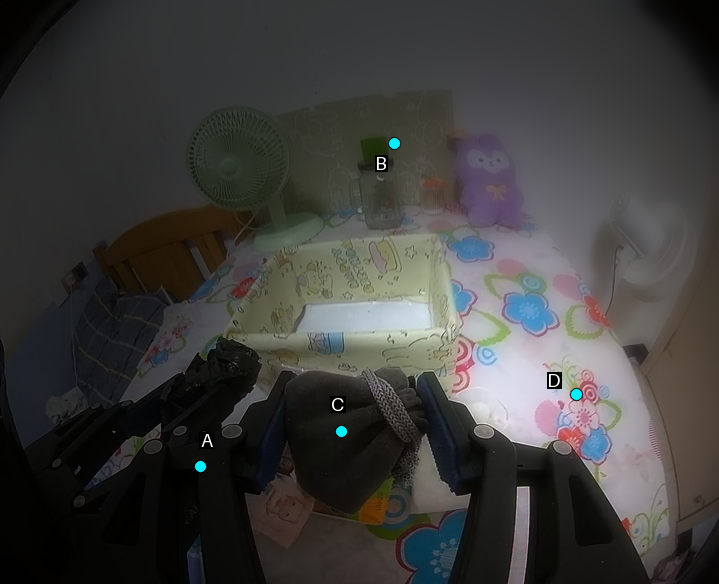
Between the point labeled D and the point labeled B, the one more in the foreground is the point labeled D.
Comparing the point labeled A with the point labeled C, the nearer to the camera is the point labeled A.
